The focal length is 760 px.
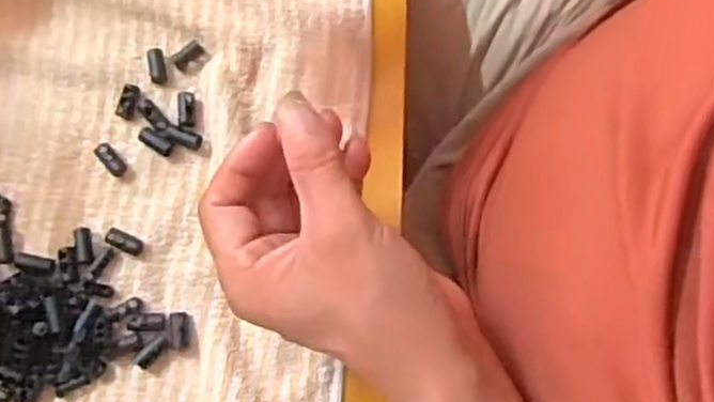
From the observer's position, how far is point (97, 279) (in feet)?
1.286

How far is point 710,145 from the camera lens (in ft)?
0.939

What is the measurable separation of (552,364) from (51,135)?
28.5 centimetres

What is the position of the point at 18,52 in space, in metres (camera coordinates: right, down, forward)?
(-0.189, -0.083, 0.427)

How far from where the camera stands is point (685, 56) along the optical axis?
31.2cm

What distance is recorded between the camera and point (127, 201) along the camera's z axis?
0.404 meters

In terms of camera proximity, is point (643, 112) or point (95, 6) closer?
point (643, 112)

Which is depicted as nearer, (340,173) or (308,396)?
(340,173)

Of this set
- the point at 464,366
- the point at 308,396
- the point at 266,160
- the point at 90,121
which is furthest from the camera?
the point at 90,121

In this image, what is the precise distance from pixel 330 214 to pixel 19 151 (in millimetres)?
212

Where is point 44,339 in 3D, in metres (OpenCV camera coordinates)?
(-0.152, 0.067, 0.374)

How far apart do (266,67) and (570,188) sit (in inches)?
7.37

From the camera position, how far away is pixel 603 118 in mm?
323

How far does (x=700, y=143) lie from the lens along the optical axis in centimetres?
28.9

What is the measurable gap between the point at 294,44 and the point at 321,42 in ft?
0.049

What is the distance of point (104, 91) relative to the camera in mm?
421

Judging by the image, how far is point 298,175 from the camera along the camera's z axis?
30.8 cm

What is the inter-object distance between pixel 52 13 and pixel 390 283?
0.270 m

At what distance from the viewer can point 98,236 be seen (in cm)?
39.7

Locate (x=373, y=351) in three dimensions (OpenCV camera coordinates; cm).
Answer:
(0.6, 5.7, 29.2)

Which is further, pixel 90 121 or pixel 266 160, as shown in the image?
pixel 90 121

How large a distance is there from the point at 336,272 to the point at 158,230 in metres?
0.145

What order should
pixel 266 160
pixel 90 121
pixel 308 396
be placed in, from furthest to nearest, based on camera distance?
pixel 90 121 > pixel 308 396 > pixel 266 160
